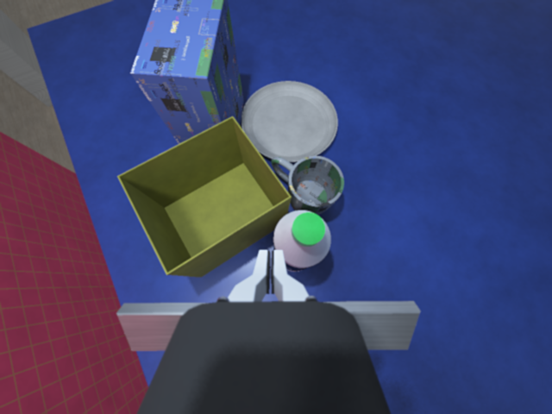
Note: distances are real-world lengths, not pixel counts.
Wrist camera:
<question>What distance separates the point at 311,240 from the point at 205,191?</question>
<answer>around 23.6 cm</answer>
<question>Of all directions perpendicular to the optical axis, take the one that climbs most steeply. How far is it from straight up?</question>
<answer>around 72 degrees</answer>
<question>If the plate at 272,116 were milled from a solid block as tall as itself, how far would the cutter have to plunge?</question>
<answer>around 1.5 cm</answer>
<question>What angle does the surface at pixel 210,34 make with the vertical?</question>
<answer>around 90 degrees</answer>
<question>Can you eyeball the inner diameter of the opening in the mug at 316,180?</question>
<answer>around 6.7 cm</answer>
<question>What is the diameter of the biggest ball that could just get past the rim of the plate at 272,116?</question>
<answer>around 16.6 cm</answer>
